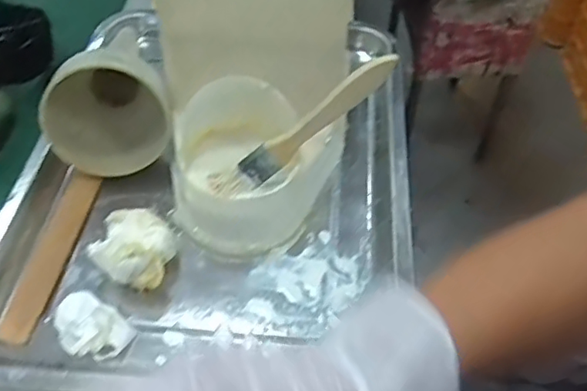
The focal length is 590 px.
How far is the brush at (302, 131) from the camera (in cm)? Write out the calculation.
Edges: (213, 193), (399, 58)
Physical size across the view ≈ 15.2 cm
Size in pixels = √((399 - 213)² + (193 - 58)²) = 230 px
Depth = focal length × physical size / size in pixels = 590 × 15.2 / 230 = 39.0 cm
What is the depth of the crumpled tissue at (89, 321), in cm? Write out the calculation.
Edges: (62, 300), (117, 355)
Physical size across the view ≈ 4.9 cm
Size in pixels = √((117 - 62)² + (355 - 300)²) = 78 px
Depth = focal length × physical size / size in pixels = 590 × 4.9 / 78 = 37.1 cm
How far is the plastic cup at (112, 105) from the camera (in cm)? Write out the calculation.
Edges: (38, 112), (169, 112)
Physical size across the view ≈ 10.1 cm
Size in pixels = 169 - 38 = 131 px
Depth = focal length × physical size / size in pixels = 590 × 10.1 / 131 = 45.5 cm
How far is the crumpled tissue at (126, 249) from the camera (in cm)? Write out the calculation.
Edges: (103, 221), (167, 263)
Physical size across the view ≈ 5.3 cm
Size in pixels = √((167 - 103)² + (263 - 221)²) = 77 px
Depth = focal length × physical size / size in pixels = 590 × 5.3 / 77 = 40.6 cm
